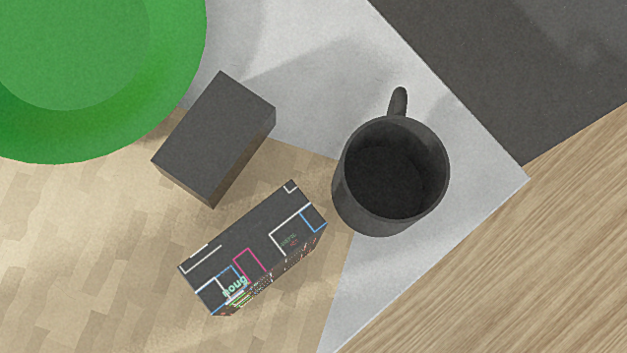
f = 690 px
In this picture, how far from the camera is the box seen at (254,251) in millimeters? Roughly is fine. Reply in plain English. Measured from the camera, the box seen at (254,251) is 435 millimeters away.
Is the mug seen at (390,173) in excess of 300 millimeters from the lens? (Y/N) Y
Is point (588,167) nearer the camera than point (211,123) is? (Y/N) N
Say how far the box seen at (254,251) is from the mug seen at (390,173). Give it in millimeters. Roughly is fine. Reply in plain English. The mug seen at (390,173) lies at a distance from the box seen at (254,251) of about 217 millimeters.
